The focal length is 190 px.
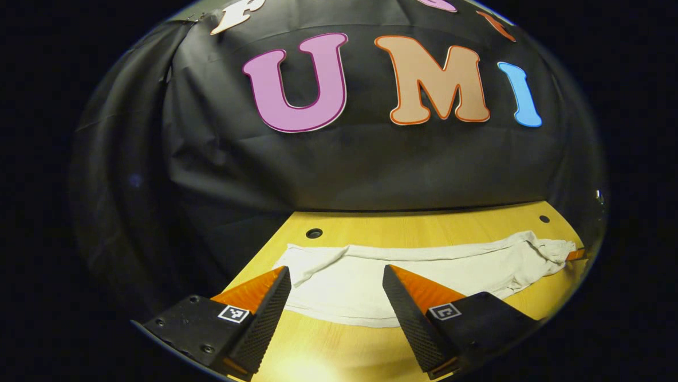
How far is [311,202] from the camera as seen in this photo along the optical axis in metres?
0.633

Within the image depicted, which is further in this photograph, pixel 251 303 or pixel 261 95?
pixel 261 95

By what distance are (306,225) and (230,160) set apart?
38.0 cm

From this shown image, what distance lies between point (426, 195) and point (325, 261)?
386 mm

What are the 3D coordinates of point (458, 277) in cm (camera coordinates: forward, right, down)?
(30.8, 27.4, 22.5)

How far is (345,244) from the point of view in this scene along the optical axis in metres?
0.505

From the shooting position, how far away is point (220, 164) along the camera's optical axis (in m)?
0.561

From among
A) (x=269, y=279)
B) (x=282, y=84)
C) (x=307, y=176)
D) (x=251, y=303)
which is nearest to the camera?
(x=251, y=303)

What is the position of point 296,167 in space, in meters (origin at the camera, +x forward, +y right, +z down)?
(0.561, -0.134, -0.083)

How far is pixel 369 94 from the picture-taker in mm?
401

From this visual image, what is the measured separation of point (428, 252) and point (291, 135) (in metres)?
0.527

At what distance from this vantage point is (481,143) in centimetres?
41.4

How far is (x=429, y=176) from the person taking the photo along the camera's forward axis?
1.668 feet

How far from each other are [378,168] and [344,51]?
0.391 m

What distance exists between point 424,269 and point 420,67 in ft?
1.861

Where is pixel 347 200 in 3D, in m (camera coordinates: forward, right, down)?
(0.608, 0.028, 0.036)

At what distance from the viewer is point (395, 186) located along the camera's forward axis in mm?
547

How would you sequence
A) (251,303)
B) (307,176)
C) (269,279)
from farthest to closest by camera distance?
(307,176) → (269,279) → (251,303)

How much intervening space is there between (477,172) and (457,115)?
22.1cm

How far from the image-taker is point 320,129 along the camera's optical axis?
0.476 m

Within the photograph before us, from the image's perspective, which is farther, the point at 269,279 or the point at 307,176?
the point at 307,176

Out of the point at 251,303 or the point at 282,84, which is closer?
the point at 251,303

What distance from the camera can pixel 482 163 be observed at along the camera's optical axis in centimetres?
44.5
